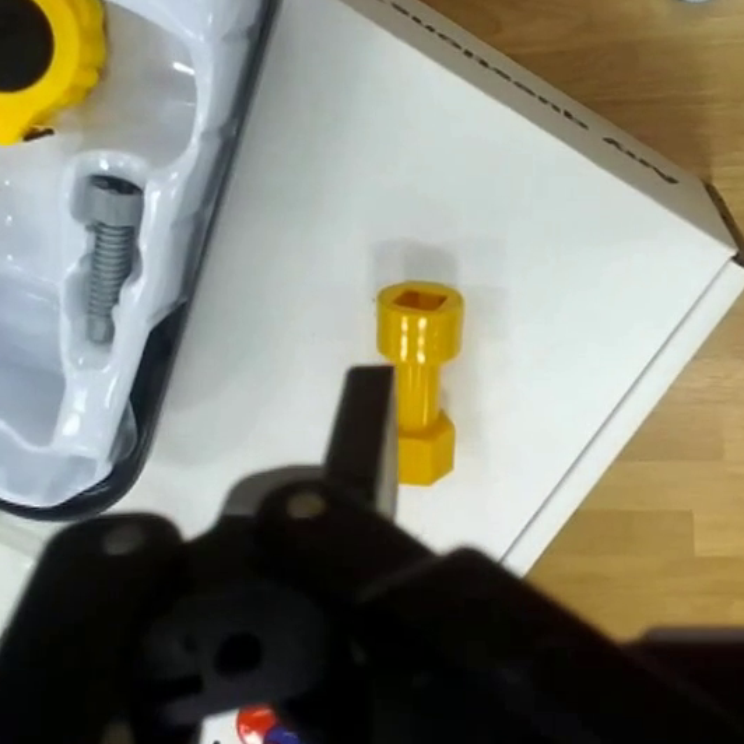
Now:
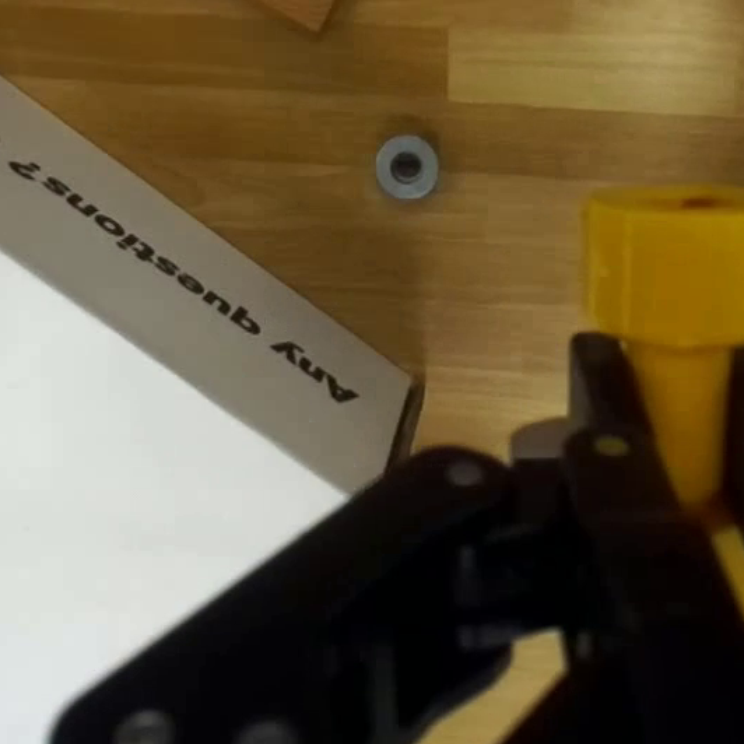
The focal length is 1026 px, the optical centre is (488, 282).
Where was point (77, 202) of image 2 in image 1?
[419, 21]
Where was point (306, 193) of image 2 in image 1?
[598, 11]
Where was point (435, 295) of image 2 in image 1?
[721, 98]
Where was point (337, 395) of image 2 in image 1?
[665, 178]
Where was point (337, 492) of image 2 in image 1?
[709, 241]
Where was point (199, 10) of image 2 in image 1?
out of view
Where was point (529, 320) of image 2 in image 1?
out of view
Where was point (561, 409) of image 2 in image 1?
out of view
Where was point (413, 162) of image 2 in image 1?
out of view
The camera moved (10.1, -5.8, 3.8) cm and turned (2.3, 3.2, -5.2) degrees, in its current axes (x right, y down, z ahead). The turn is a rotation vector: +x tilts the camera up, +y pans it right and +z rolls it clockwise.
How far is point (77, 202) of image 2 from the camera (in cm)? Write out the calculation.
In image 1: (419, 21)
Lens distortion: small
Without the rotation = (419, 21) rotated by (-2.3, -3.2, 5.2) degrees = (384, 56)
Disparity in x = 384 - 77 = 307 px
Pixels from centre = 384 - 488 = -104 px
Depth = (focal length * move right - pixels from centre * move ahead) / disparity = (1026 * 10.1 - (-104) * 3.8) / 307 = (10362.6 - (-395.2)) / 307 = 10757.8 / 307 = 35.0 cm
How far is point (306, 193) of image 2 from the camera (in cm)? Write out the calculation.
In image 1: (598, 11)
Lens distortion: small
Without the rotation = (598, 11) rotated by (-2.3, -3.2, 5.2) degrees = (561, 64)
Disparity in x = 561 - 306 = 255 px
Pixels from centre = 561 - 488 = 73 px
Depth = (focal length * move right - pixels from centre * move ahead) / disparity = (1026 * 10.1 - 73 * 3.8) / 255 = (10362.6 - 277.4) / 255 = 10085.2 / 255 = 39.5 cm
